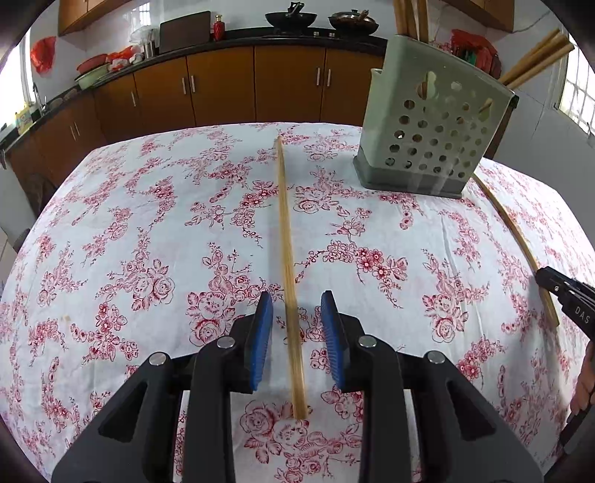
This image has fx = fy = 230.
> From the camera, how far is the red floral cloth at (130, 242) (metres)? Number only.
0.148
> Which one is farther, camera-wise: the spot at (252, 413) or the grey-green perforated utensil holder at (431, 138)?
grey-green perforated utensil holder at (431, 138)
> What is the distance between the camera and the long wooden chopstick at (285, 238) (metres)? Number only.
0.159
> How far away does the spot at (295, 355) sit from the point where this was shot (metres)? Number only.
0.109
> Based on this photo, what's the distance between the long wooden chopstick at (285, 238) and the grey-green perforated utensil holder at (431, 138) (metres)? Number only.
0.149
